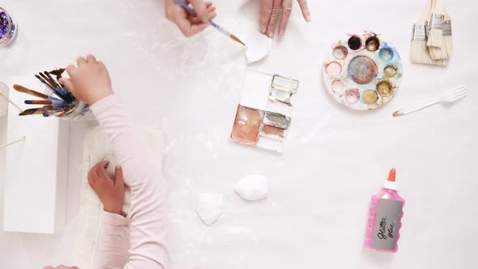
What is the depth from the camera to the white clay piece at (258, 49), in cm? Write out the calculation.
Edge pixels: (256, 31), (256, 62)
Actual size parallel to the image plane ≈ 7.6 cm
Size in pixels = 62 - 31 = 31 px
Focal length ≈ 350 px
Distance = focal length × actual size / size in pixels = 350 × 7.6 / 31 = 85.8 cm
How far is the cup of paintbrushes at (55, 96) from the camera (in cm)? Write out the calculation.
Edge pixels: (20, 112), (88, 112)
Actual size parallel to the image plane ≈ 13.9 cm
Size in pixels = 88 - 20 = 68 px
Distance = focal length × actual size / size in pixels = 350 × 13.9 / 68 = 71.5 cm
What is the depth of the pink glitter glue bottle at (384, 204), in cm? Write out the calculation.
Edge pixels: (392, 168), (379, 251)
Actual size parallel to the image plane ≈ 20.3 cm
Size in pixels = √((392 - 379)² + (251 - 168)²) = 84 px
Distance = focal length × actual size / size in pixels = 350 × 20.3 / 84 = 84.6 cm
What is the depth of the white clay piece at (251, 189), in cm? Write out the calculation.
Edge pixels: (233, 188), (268, 188)
Actual size parallel to the image plane ≈ 8.6 cm
Size in pixels = 268 - 233 = 35 px
Distance = focal length × actual size / size in pixels = 350 × 8.6 / 35 = 86.0 cm
